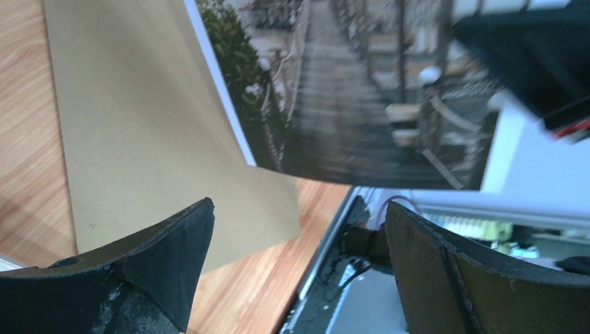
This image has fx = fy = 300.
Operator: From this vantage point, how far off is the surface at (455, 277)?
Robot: Around 8.2 cm
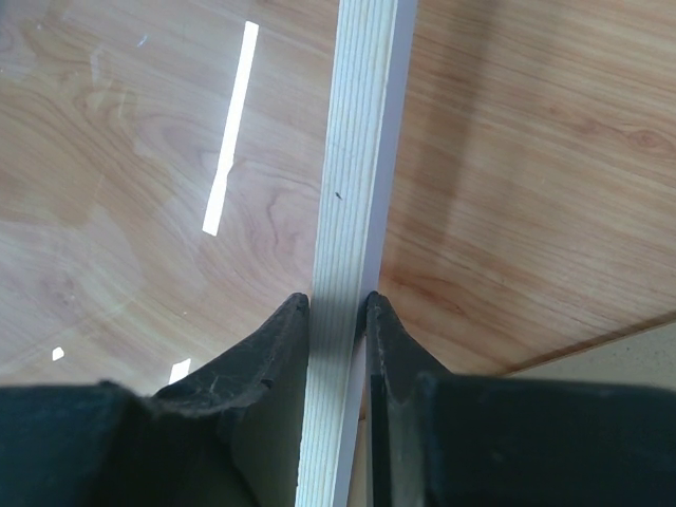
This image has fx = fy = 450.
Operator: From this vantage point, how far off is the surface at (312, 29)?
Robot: Around 17.1 cm
